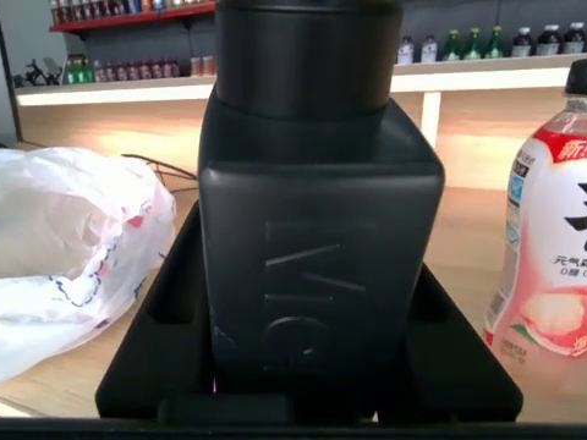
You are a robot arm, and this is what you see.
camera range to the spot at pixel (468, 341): 8.1 cm
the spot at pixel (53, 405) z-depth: 29.8 cm
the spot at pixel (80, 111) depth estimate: 78.1 cm
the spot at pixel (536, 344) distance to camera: 27.6 cm
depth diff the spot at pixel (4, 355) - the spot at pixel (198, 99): -39.7 cm
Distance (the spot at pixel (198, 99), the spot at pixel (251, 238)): 68.2 cm
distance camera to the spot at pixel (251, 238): 6.1 cm
